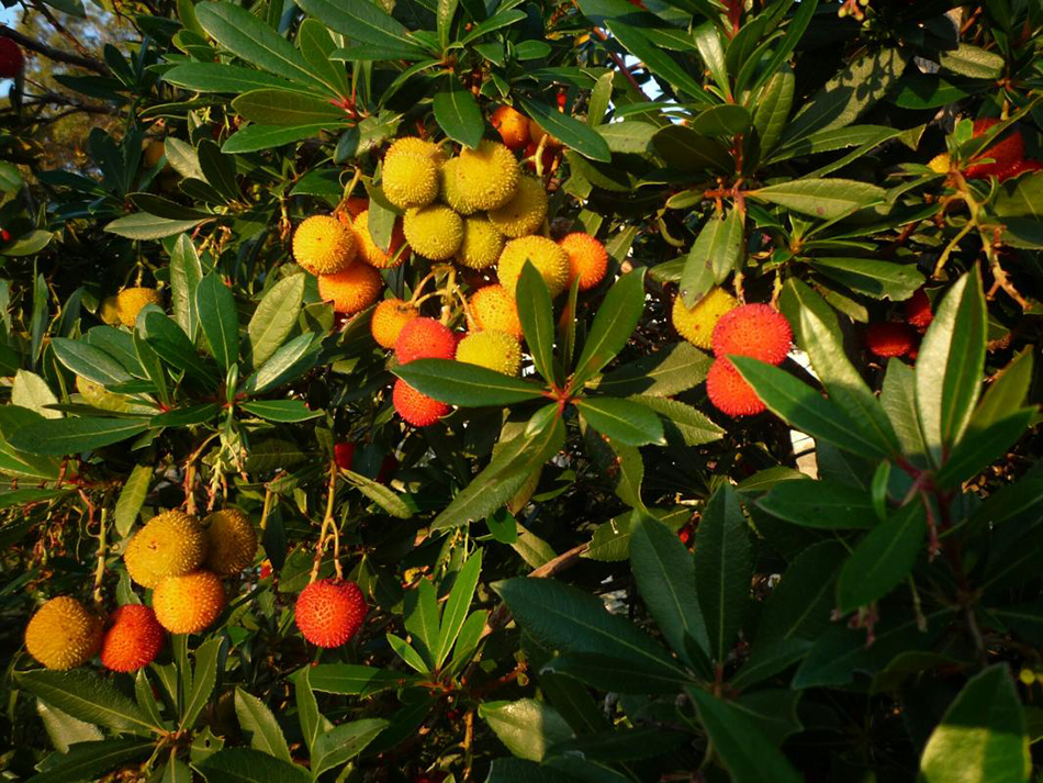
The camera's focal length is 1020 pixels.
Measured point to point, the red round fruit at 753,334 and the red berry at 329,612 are 15.5 cm apart.
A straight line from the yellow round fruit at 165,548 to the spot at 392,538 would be 10.3 cm long.
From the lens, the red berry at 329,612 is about 31.7 cm away.
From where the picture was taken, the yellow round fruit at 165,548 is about 30.9 cm away.
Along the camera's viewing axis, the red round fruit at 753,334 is 26.9 cm out.
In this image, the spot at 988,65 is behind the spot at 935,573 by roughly 8.7 cm.
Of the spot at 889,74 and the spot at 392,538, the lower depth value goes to the spot at 889,74.
